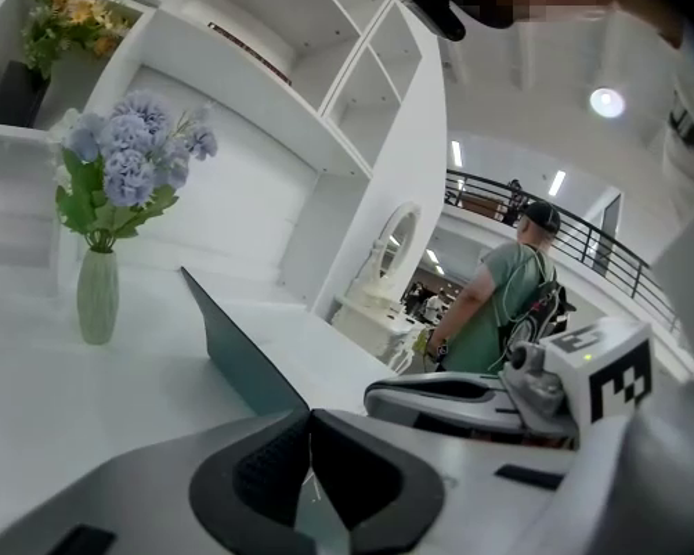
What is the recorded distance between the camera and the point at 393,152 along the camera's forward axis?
1202 mm

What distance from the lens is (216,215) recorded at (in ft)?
1.877

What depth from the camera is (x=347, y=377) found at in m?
0.432

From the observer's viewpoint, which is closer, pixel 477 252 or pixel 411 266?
pixel 411 266

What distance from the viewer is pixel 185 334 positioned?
285mm

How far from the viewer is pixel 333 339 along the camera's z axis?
60.7cm

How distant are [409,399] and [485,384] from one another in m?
0.070

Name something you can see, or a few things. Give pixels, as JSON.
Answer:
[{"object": "grey-green cover", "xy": [248, 353]}]

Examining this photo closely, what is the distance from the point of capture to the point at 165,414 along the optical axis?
0.459 ft

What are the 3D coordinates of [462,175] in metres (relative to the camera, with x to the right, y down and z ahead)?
(2.573, -2.275, 4.321)

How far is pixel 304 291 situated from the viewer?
786mm

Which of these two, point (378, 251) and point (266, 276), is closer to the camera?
point (266, 276)

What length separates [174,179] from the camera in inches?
6.17

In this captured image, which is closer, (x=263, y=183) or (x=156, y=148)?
(x=156, y=148)

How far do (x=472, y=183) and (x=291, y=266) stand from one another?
498.7cm

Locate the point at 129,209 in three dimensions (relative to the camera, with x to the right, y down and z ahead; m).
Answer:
(-0.207, -0.077, 0.137)

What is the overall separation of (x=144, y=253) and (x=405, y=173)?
5.044 feet

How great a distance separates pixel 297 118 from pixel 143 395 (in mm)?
638
